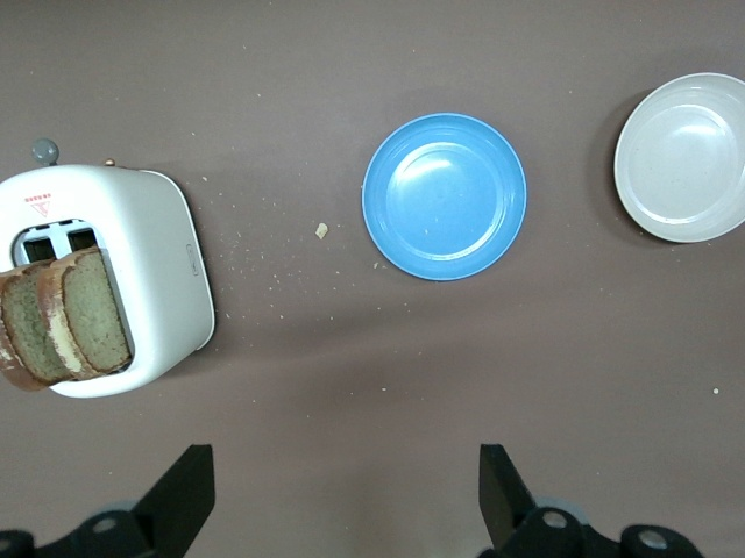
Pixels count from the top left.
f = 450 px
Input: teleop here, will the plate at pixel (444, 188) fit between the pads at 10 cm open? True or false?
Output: False.
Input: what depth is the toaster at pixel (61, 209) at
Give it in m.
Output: It's about 0.404 m away.
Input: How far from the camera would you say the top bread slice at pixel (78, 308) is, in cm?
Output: About 36.9 cm from the camera.
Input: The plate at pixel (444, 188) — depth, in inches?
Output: About 21.8 in from the camera.
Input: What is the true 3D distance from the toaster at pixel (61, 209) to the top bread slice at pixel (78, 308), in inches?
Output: It comes to 4.0 in.
